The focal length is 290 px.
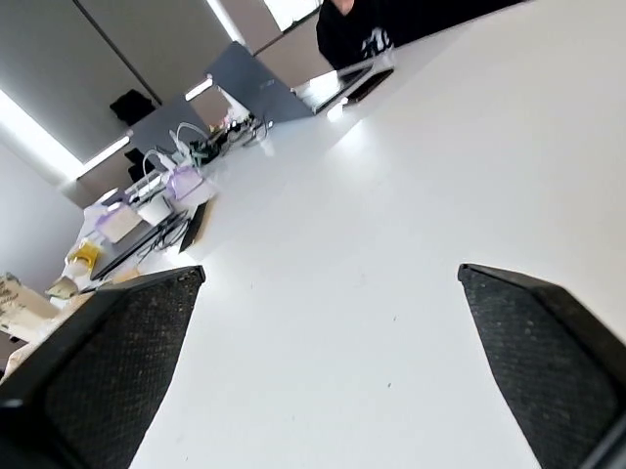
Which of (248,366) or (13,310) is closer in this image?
(248,366)

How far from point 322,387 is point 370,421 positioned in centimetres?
4.3

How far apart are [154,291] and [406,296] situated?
189mm

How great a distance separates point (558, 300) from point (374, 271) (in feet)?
0.67

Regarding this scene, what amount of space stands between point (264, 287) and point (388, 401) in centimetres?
19.4

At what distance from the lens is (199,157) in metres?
1.03

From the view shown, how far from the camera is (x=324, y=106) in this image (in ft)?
2.55

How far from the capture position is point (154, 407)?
0.234ft

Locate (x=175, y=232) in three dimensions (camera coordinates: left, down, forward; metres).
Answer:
(0.324, -0.047, 0.657)

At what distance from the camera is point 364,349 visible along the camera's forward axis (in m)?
0.21

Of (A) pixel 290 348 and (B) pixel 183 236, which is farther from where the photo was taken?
(B) pixel 183 236

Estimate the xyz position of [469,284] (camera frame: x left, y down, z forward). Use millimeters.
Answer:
(-46, 10, 92)

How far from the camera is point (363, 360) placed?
206 millimetres

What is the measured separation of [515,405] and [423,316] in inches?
5.52

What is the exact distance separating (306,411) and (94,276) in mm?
694

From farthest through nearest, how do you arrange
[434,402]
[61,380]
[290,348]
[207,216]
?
[207,216]
[290,348]
[434,402]
[61,380]

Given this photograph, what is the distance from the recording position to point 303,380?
219 mm

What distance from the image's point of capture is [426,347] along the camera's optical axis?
0.19 metres

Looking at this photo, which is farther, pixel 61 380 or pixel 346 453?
pixel 346 453

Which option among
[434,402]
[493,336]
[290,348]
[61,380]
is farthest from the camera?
[290,348]

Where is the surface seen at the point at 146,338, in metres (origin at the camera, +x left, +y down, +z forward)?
(0.041, 0.020, 0.069)

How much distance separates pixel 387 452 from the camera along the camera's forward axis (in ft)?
0.52

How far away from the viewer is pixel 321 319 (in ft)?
0.83
